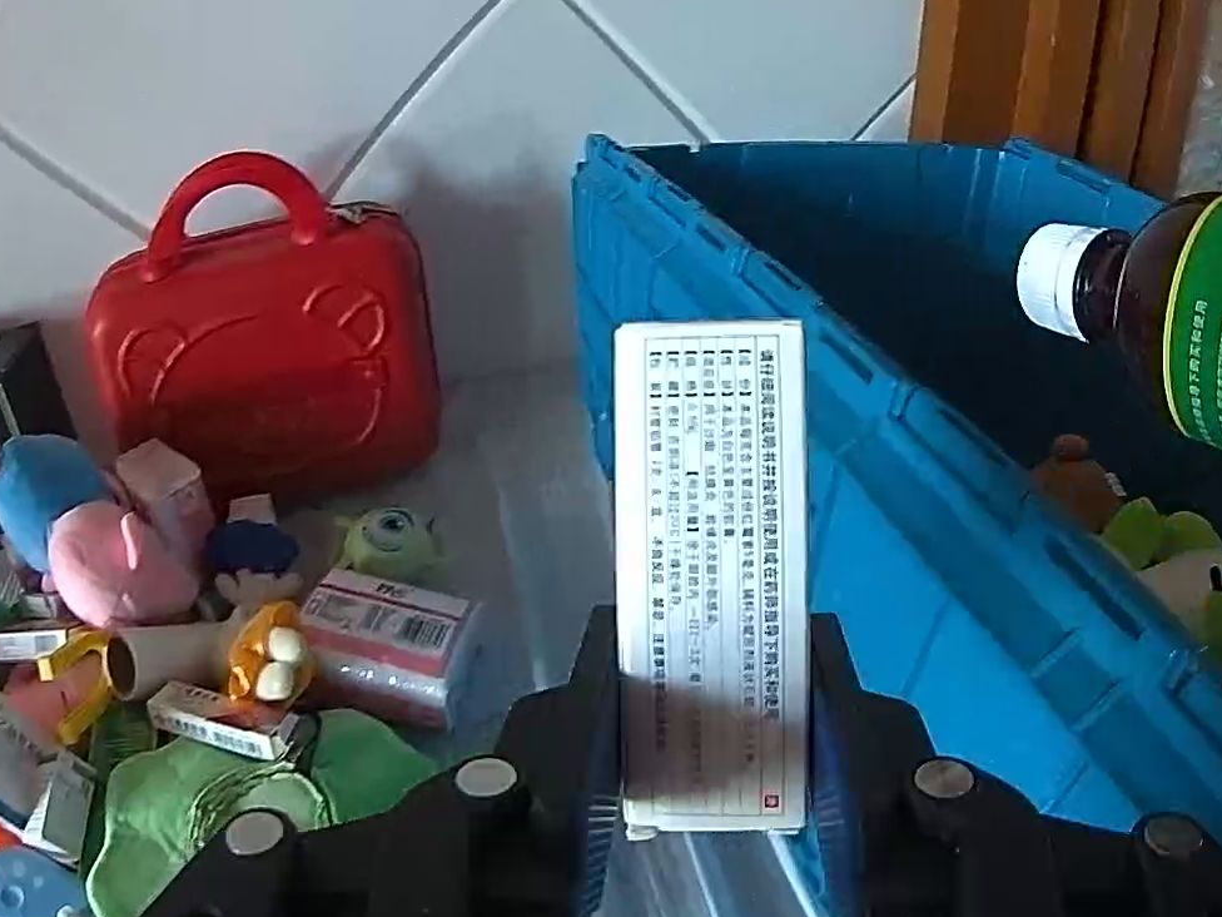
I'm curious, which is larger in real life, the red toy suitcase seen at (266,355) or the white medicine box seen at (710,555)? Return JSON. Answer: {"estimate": "red toy suitcase"}
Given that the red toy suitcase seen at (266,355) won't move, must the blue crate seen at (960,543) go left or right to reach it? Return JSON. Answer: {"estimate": "left"}
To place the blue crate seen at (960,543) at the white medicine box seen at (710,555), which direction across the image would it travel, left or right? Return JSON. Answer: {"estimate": "left"}
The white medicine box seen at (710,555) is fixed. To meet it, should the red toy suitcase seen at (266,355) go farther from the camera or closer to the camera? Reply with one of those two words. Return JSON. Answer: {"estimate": "closer"}
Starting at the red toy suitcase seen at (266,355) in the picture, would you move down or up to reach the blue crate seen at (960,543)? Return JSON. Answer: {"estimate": "down"}
